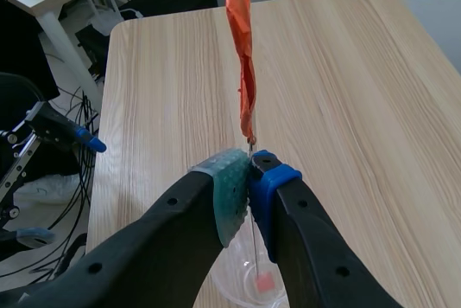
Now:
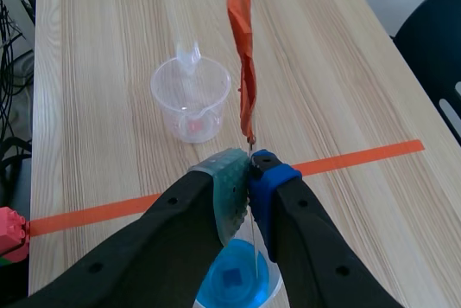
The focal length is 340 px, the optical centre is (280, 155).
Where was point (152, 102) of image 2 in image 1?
hidden
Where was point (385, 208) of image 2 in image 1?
out of view
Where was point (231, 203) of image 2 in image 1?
on the gripper
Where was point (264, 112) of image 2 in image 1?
hidden
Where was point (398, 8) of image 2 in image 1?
out of view
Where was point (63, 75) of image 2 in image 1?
[119, 205]
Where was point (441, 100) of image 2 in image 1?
out of view
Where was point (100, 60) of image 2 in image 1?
[159, 185]
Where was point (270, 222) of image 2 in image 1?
on the gripper
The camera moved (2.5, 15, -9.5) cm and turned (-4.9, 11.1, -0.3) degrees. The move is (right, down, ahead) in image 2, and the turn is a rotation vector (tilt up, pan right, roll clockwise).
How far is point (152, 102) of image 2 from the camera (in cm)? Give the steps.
Match in image 1: hidden, so can't triangulate
Depth ≈ 50.2 cm
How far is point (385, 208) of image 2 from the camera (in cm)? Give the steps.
Match in image 1: out of view, so can't triangulate
Depth ≈ 46.2 cm
